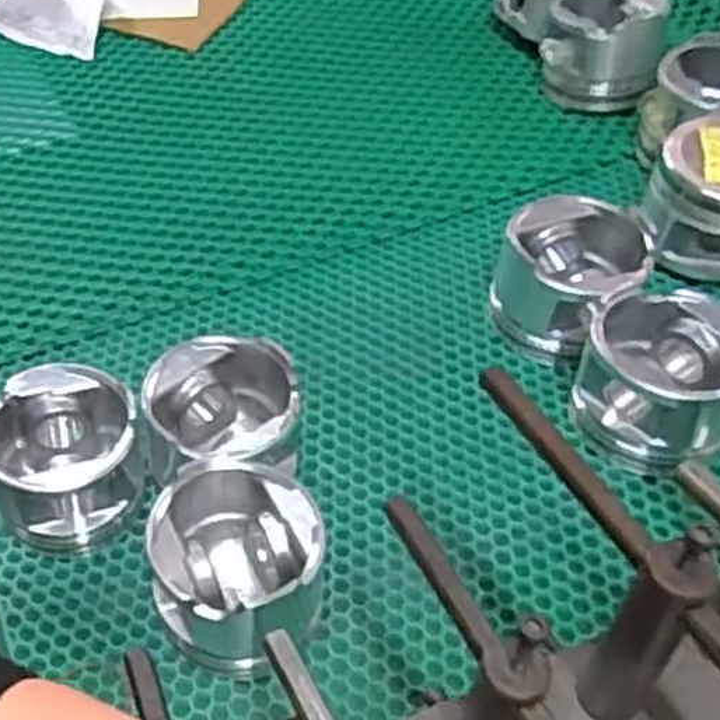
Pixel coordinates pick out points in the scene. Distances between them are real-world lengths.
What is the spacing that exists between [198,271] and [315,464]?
21.4 cm

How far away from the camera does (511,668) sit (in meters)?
0.357

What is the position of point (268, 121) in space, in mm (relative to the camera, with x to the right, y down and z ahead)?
(-92, -229, 929)

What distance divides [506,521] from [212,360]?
211mm

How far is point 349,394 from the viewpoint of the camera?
0.711m

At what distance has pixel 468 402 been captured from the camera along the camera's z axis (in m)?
0.709

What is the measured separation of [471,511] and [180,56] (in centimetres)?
58.7

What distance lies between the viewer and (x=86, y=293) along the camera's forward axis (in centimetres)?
75.4

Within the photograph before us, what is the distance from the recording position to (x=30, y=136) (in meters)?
0.901

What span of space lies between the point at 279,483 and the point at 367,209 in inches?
13.83

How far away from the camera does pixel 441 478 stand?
0.666 metres

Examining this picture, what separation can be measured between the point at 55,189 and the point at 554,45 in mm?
471

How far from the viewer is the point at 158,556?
0.519m

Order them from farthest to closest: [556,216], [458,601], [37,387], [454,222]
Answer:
[454,222], [556,216], [37,387], [458,601]

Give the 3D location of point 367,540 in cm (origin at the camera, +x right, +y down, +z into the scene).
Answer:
(0.1, 11.1, 61.7)

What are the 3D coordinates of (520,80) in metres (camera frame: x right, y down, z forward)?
(0.145, -0.266, 0.965)

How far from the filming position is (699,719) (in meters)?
0.453

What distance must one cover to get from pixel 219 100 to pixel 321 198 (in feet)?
0.601

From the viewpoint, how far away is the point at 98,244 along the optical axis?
0.796 m

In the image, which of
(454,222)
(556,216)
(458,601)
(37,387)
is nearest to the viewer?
(458,601)

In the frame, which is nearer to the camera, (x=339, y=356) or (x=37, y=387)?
(x=37, y=387)

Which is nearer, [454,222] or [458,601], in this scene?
[458,601]

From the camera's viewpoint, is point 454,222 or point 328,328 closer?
point 328,328
